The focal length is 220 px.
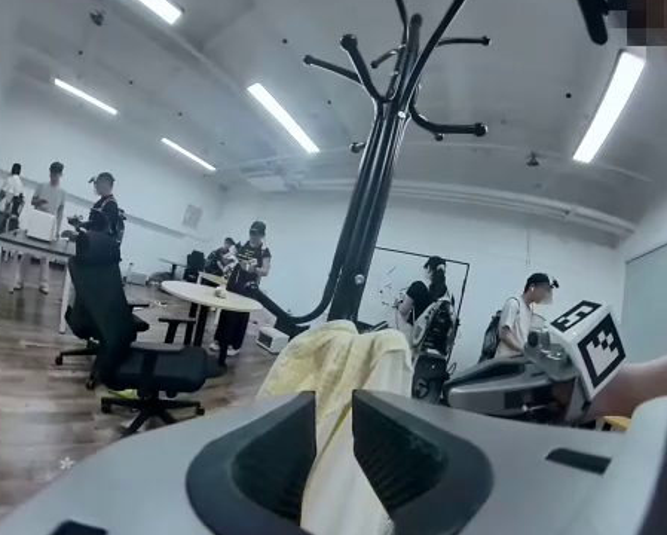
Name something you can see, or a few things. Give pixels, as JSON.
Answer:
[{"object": "cloth", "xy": [332, 367]}]

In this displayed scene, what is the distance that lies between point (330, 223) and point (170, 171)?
3980 millimetres

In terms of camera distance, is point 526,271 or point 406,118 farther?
point 526,271

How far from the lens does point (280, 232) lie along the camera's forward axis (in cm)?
450.0

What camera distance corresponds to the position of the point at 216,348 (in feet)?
8.08

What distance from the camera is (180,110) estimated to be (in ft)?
10.47

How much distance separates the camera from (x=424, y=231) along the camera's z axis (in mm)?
3278

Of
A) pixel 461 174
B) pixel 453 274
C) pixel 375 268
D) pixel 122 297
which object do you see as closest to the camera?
pixel 122 297

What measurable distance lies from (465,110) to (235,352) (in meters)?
4.36

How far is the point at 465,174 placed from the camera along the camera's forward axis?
3.01 metres

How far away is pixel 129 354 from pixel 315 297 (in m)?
3.01

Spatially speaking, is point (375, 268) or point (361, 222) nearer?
point (361, 222)

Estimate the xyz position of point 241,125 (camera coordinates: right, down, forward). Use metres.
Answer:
(-1.614, -2.537, 3.509)

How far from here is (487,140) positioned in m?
2.75

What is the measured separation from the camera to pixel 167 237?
471.7 cm

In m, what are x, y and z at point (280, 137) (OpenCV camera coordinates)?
(-0.932, -2.303, 3.654)

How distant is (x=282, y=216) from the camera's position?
4589 mm

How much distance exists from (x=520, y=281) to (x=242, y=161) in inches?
223.18
